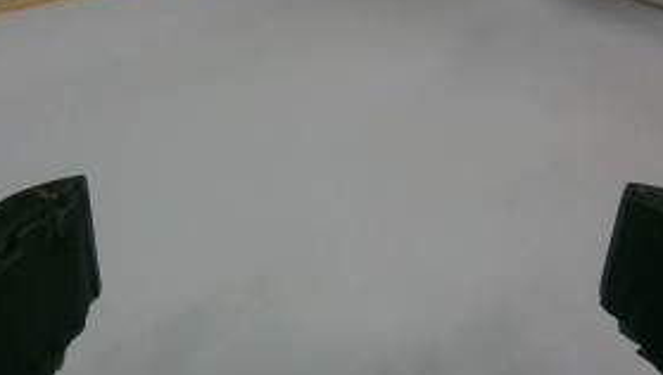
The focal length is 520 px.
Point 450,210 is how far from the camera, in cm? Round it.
about 22 cm
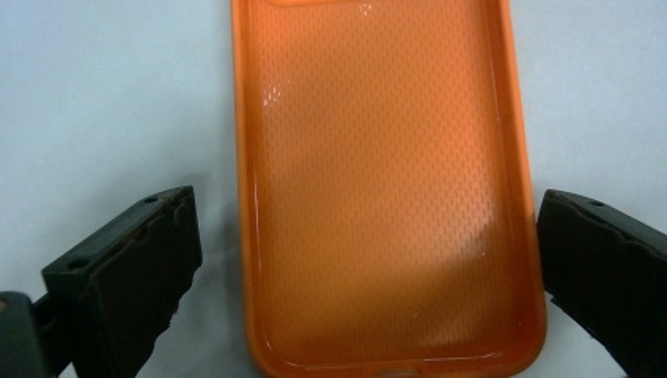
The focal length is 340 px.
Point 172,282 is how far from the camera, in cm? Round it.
about 8 cm
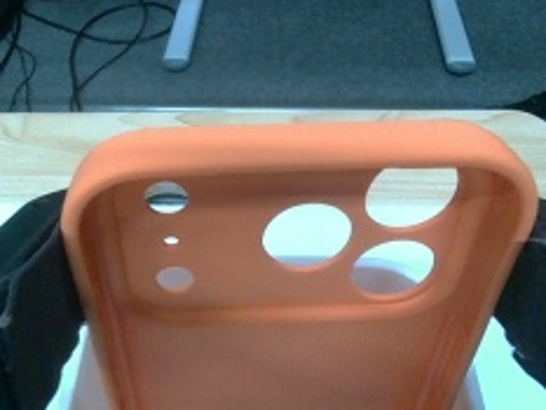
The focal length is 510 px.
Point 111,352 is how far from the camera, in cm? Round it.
about 9 cm
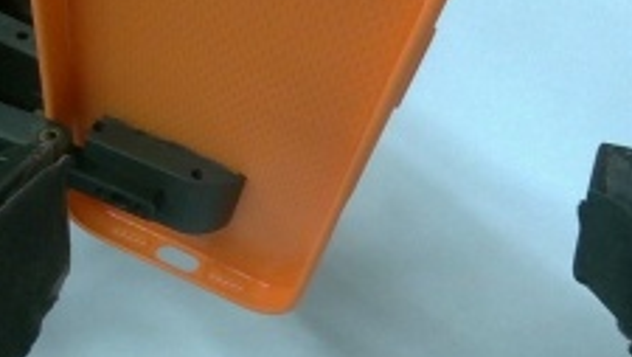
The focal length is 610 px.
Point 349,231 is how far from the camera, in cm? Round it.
about 27 cm
